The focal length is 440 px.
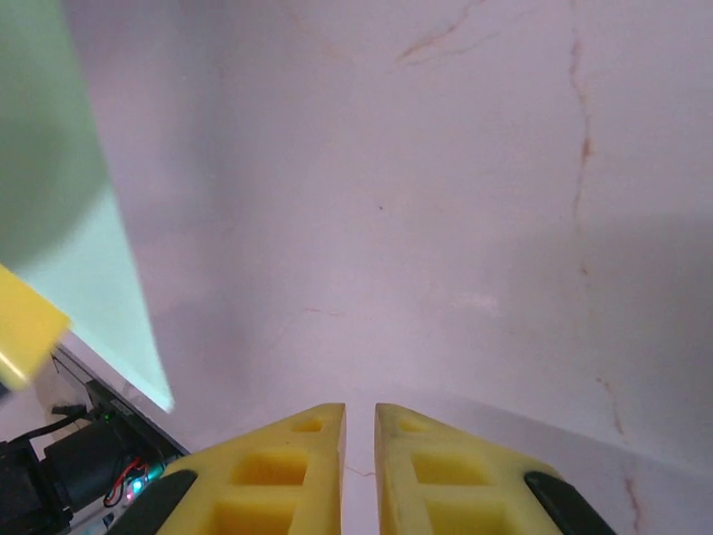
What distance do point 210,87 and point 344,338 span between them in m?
0.098

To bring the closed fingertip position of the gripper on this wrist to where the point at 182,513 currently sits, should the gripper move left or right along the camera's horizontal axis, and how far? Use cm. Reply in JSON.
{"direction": "left", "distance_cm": 2.3}

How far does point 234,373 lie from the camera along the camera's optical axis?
0.215 m

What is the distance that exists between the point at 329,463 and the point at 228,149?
0.122 m

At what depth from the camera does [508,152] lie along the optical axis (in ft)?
0.290

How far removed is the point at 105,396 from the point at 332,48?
447mm

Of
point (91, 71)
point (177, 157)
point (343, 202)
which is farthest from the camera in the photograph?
point (91, 71)

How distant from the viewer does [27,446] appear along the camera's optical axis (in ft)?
1.184

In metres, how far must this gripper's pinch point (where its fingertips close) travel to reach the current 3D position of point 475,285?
0.041

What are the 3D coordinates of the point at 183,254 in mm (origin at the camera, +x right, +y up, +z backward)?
(-82, 6, -210)

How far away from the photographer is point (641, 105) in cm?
7.1

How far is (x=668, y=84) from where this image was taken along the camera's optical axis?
68 millimetres

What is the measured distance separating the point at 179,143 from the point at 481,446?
6.40 inches

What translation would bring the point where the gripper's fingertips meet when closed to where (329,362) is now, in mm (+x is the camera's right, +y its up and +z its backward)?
(-10, 0, -62)

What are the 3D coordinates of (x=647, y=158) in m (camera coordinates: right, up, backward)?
(0.049, 0.018, -0.073)

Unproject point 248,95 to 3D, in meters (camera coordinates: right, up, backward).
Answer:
(-0.033, 0.055, -0.138)

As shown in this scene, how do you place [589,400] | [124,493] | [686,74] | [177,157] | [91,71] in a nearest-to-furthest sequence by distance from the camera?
[686,74] → [589,400] → [177,157] → [91,71] → [124,493]

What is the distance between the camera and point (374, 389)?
0.143 metres

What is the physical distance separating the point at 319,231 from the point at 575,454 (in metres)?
0.090

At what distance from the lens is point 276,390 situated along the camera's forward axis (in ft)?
0.625

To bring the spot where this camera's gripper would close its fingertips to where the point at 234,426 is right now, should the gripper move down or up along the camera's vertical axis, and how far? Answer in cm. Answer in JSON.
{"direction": "down", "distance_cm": 5.3}

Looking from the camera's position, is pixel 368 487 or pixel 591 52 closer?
pixel 591 52

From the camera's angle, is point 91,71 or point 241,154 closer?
point 241,154

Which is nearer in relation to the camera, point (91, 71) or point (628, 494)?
point (628, 494)

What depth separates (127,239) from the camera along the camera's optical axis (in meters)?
0.256

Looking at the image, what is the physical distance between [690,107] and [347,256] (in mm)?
87

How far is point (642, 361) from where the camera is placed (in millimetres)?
84
